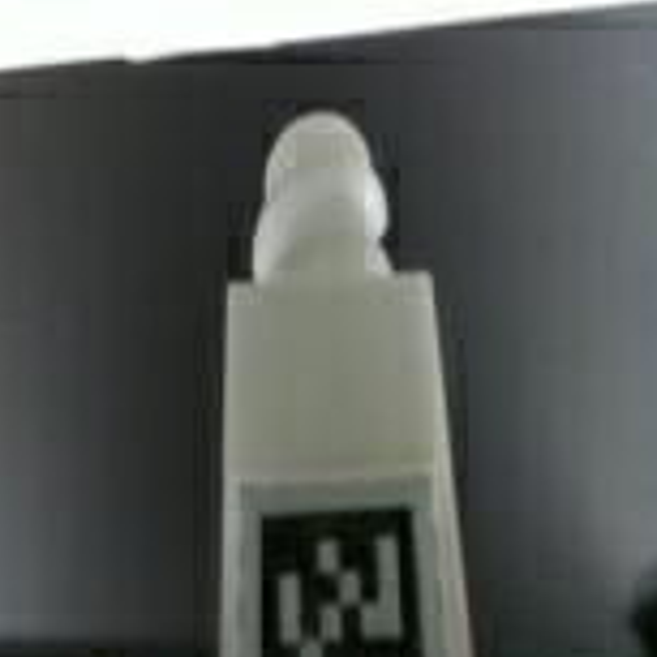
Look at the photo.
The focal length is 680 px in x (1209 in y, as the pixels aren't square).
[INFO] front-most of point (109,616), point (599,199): point (599,199)
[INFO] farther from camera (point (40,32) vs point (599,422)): point (599,422)
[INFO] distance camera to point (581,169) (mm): 297
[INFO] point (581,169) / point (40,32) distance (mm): 217
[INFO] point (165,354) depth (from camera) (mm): 345
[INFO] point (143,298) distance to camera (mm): 328
